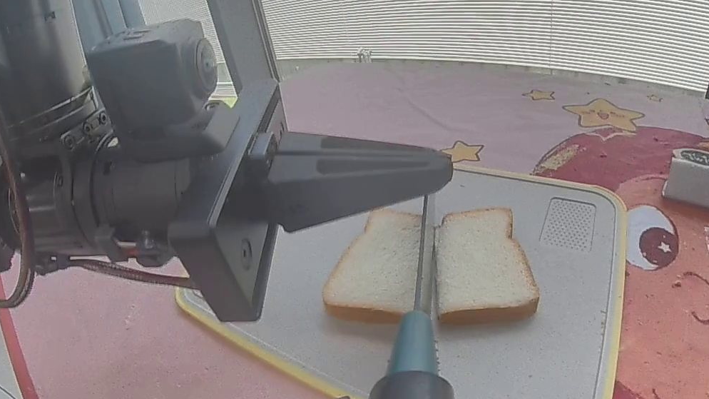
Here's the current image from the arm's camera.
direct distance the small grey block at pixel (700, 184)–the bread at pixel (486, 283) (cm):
17.3
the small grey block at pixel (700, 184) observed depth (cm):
21.3
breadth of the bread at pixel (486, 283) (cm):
4.7
